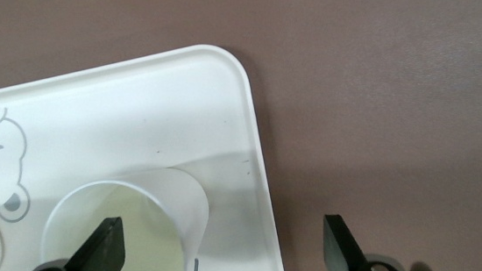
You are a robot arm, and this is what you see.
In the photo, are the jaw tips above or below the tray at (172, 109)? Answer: below
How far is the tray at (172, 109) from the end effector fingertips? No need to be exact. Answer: 106 millimetres
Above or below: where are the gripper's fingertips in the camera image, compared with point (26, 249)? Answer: above
